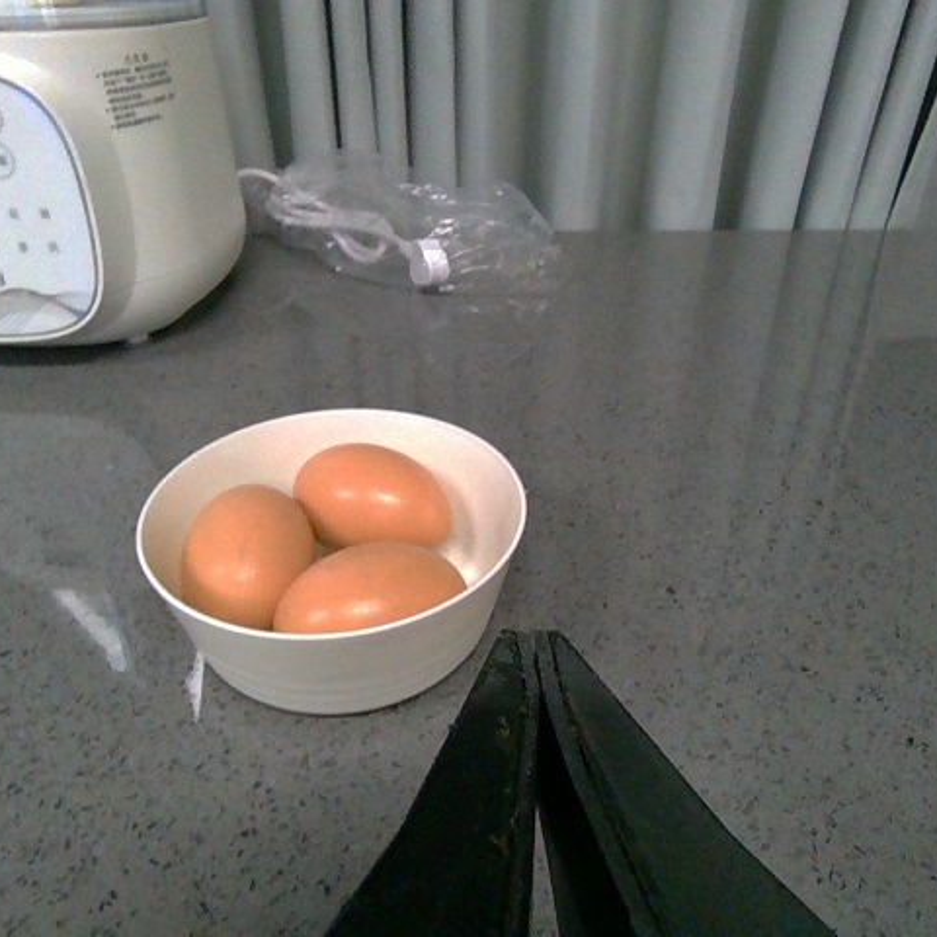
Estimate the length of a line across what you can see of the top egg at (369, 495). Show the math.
Actual size ≈ 5.1 cm
Edge pixels: (295, 495), (446, 495)
Size in pixels = 446 − 295 = 151 px
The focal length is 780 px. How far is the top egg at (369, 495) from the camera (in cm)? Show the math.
Distance = focal length × actual size ÷ size in pixels = 780 × 5.1 ÷ 151 = 26.3 cm
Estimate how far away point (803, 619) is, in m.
0.26
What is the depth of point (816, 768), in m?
0.21
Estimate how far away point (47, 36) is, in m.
0.35
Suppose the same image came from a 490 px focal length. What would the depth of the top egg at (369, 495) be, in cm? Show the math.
Distance = focal length × actual size ÷ size in pixels = 490 × 5.1 ÷ 151 = 16.5 cm
